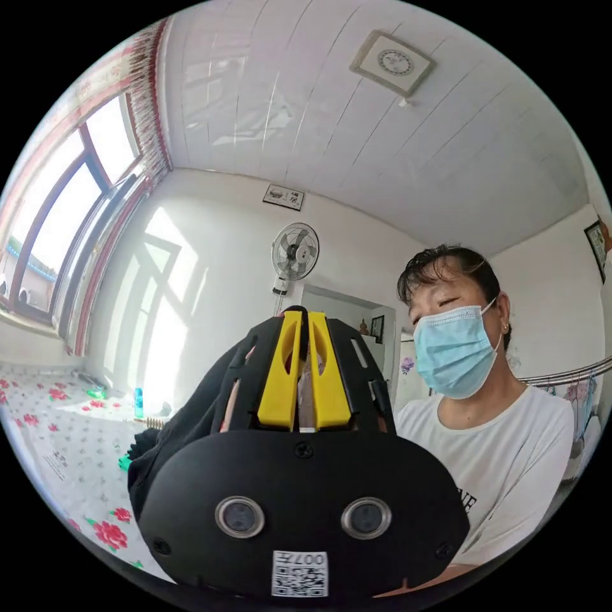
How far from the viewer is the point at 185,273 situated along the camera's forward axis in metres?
1.554

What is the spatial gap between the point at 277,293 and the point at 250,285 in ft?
0.945

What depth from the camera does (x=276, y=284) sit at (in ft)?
5.835

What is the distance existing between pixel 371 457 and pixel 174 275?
2.095 m

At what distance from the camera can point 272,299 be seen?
1757mm

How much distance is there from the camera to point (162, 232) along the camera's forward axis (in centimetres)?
151.8

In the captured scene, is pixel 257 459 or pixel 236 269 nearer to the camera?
pixel 257 459

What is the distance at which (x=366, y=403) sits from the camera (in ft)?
0.213

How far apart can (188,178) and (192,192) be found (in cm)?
35.4

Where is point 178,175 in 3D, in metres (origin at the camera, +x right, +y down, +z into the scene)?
(-1.857, -1.908, 1.640)

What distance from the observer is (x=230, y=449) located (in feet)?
0.142

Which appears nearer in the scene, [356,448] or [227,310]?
[356,448]

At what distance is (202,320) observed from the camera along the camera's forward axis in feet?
5.054

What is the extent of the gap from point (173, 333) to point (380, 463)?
195.1 centimetres

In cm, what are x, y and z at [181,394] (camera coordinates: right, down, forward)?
(-124.7, 80.8, 134.7)

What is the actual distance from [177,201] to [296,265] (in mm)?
1796

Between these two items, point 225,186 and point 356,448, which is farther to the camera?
point 225,186

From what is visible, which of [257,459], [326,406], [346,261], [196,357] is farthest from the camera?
[346,261]

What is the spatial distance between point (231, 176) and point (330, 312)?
7.232 ft

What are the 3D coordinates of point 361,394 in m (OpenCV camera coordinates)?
(0.022, 0.035, 0.068)

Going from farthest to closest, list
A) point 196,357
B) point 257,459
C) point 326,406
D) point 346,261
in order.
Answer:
point 346,261 > point 196,357 > point 326,406 > point 257,459

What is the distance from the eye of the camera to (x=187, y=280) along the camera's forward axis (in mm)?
1552

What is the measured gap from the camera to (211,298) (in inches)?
62.80
